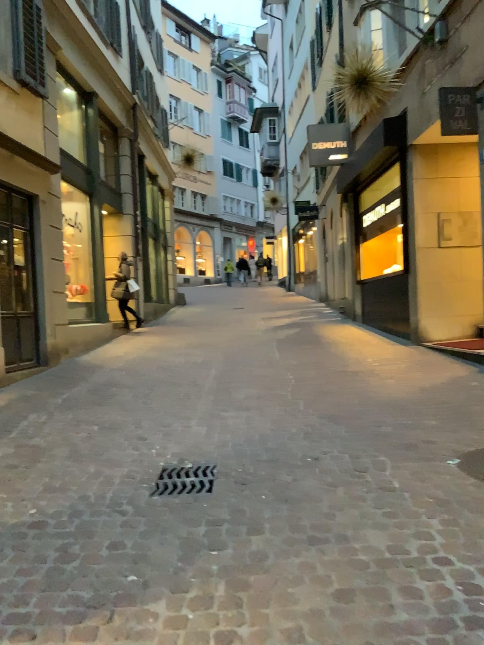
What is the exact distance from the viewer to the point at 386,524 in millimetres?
2598

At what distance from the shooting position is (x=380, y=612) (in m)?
1.96

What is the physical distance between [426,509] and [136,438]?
2.19 m

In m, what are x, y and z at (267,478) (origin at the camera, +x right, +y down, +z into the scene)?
(0.16, 0.98, 3.22)

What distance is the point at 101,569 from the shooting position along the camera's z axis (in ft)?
7.58

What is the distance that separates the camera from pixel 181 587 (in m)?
2.17

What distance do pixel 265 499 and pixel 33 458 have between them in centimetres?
175

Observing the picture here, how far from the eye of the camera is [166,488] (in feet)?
10.3

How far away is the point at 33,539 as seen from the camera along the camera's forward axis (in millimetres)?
2598

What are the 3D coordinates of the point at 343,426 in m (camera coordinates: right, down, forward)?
(0.79, 0.86, 4.16)

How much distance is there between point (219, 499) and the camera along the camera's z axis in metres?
2.97

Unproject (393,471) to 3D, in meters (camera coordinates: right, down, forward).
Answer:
(0.92, 0.94, 3.23)

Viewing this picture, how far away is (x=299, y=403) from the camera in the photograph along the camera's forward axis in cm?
488

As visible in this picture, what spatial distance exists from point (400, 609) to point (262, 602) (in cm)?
51

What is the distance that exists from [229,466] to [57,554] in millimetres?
1266

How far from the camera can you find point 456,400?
15.0 feet
